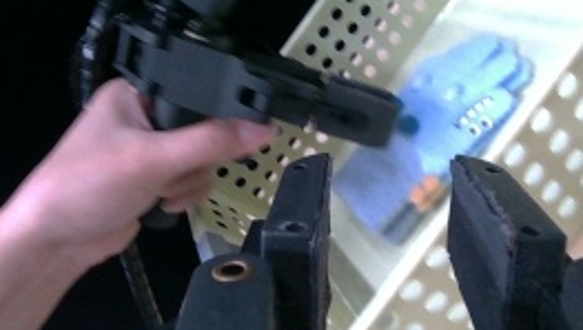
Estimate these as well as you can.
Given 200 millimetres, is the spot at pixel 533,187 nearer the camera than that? yes
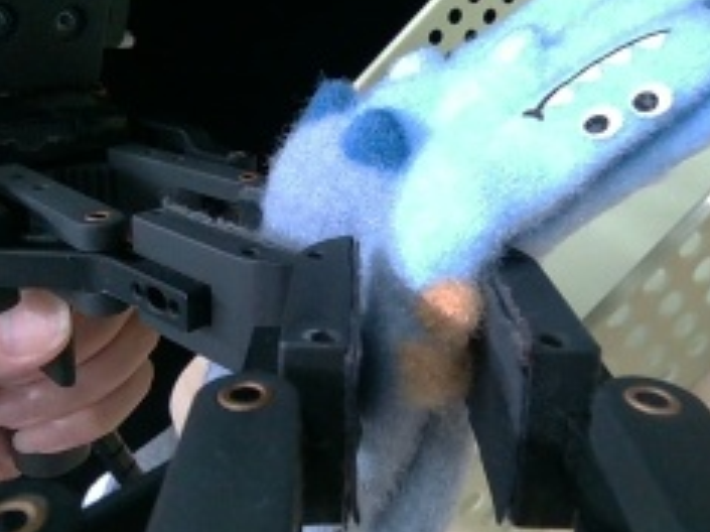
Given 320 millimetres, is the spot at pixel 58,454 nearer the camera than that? yes
